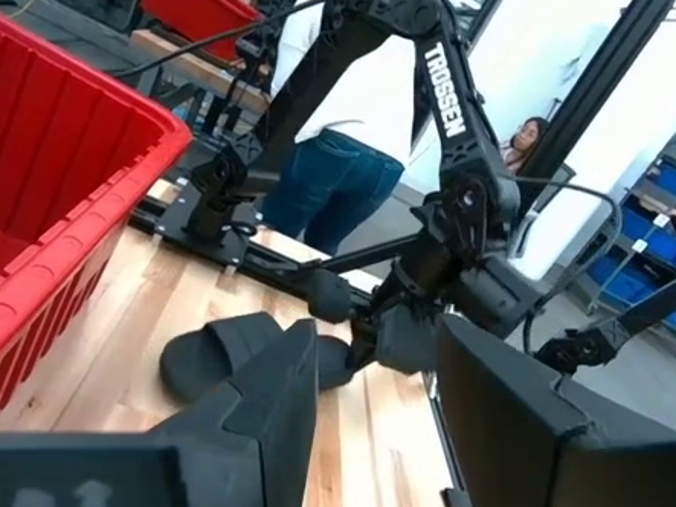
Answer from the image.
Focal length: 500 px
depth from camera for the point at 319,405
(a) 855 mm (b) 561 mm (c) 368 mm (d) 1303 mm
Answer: (b) 561 mm
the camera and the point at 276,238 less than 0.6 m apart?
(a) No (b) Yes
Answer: (a) No
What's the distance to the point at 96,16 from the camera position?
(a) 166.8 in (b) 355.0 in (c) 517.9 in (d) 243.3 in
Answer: (a) 166.8 in
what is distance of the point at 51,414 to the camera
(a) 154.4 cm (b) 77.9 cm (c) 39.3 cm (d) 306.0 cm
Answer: (c) 39.3 cm
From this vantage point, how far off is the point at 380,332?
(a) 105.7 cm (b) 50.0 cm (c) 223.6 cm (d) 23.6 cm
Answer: (b) 50.0 cm
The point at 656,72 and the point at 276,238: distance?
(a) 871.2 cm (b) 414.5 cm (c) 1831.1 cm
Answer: (b) 414.5 cm
